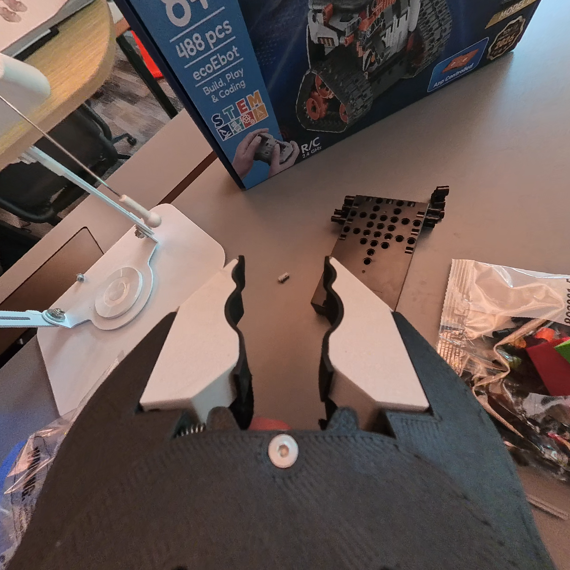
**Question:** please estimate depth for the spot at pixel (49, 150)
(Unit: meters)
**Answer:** 0.949 m from the camera.

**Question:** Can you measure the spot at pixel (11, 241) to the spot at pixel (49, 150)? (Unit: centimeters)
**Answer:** Somewhere around 91.9 cm.

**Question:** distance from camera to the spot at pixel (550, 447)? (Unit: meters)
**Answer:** It's roughly 0.121 m from the lens.

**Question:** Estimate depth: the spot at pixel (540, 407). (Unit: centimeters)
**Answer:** Its depth is about 12.9 cm.

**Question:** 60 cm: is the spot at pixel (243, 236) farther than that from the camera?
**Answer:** No

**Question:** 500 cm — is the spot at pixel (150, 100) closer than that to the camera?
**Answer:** Yes

